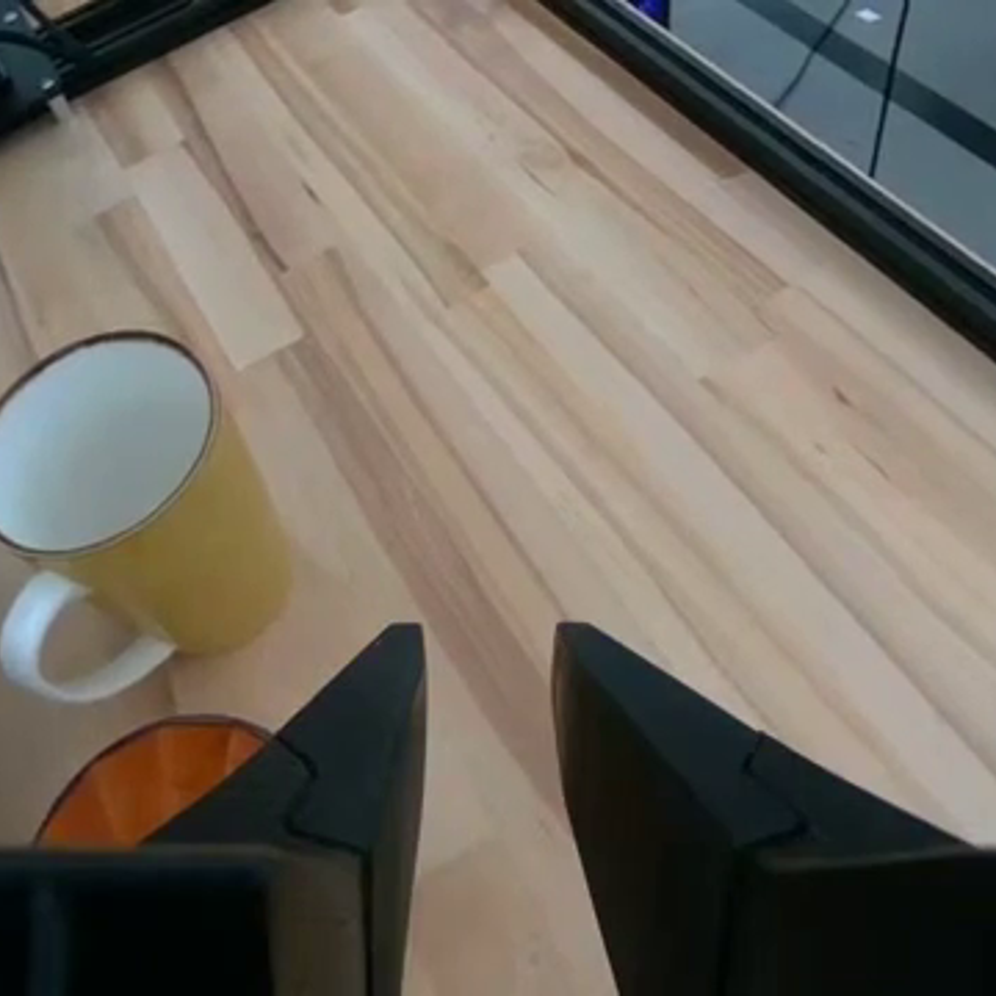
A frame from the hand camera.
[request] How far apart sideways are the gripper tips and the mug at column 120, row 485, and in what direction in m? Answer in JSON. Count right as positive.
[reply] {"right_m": -0.118}
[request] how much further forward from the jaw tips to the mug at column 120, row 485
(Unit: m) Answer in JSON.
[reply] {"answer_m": 0.204}
